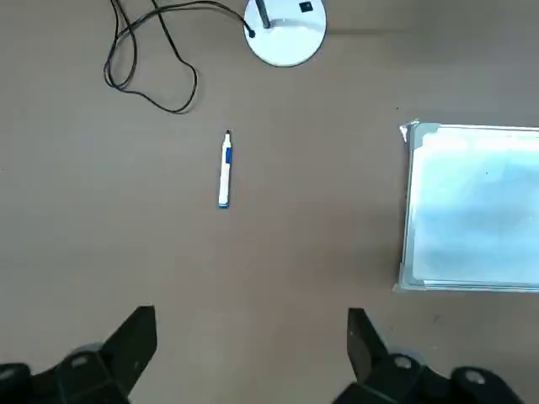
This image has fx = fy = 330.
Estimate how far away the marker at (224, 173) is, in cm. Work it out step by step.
Actual size: about 13.6 cm
Edge pixels: (223, 208), (227, 131)
Size in pixels = sqrt((227 - 223)^2 + (208 - 131)^2) = 77 px
Distance from the camera = focal length * actual size / size in pixels = 330 * 13.6 / 77 = 58.3 cm
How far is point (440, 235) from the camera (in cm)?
58.3
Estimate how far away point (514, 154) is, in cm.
56.8
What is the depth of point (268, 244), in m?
0.593
